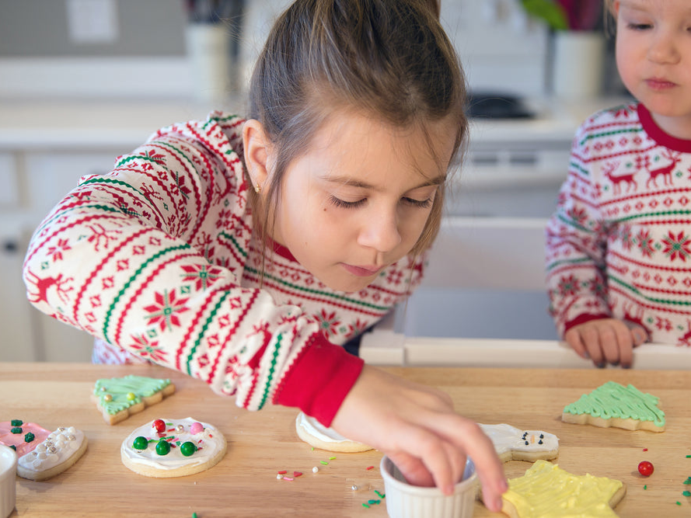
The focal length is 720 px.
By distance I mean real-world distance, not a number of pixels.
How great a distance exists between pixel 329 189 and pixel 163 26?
6.24 feet

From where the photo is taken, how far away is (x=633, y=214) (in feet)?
3.80

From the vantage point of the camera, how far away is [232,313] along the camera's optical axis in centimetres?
58

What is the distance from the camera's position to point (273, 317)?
58 cm

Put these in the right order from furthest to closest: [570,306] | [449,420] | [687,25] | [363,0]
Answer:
1. [570,306]
2. [687,25]
3. [363,0]
4. [449,420]

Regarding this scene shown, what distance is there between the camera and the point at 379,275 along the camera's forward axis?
3.67 ft

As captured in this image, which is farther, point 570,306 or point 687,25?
point 570,306

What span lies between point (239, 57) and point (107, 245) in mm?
1831

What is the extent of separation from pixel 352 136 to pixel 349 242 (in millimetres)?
118

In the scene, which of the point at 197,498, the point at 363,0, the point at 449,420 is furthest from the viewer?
the point at 363,0

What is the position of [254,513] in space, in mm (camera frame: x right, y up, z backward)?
(-80, -225, -634)

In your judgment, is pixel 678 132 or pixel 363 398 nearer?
pixel 363 398

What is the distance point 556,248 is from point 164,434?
0.78m

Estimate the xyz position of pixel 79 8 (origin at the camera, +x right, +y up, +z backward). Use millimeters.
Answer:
(-886, 834, -2404)

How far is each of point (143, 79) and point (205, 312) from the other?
205 centimetres

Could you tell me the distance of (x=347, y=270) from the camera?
868mm

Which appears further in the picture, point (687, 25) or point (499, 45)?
point (499, 45)

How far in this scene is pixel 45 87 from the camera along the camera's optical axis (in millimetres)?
2434

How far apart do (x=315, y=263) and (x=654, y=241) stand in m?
0.60

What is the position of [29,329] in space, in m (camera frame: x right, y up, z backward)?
(-0.90, -0.20, -2.05)

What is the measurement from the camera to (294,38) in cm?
83

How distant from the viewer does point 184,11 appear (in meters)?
2.41

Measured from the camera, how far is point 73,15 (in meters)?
2.41
